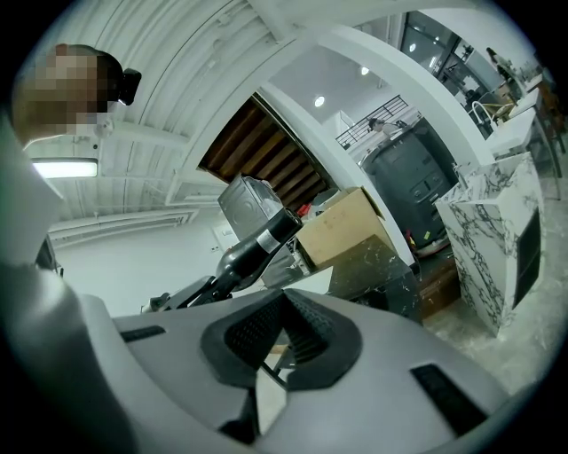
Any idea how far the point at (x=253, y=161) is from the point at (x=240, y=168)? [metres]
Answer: Approximately 0.273 metres.
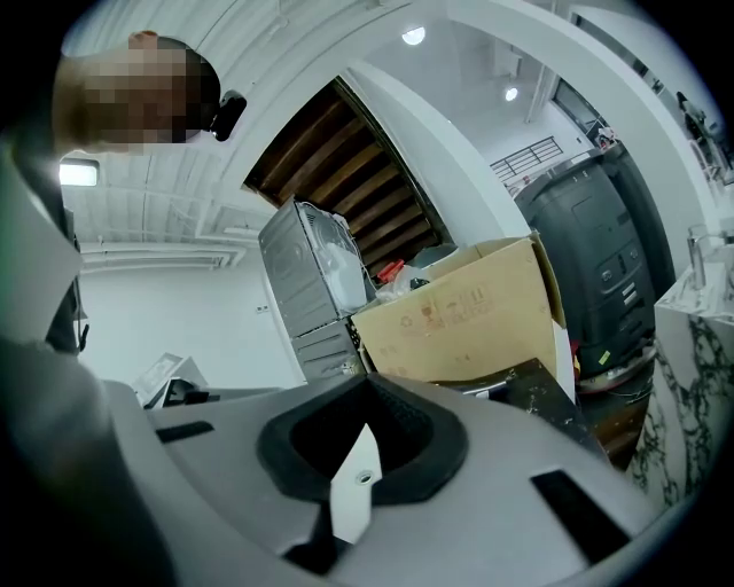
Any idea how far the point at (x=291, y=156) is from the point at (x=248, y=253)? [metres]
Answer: Approximately 2.035 metres.
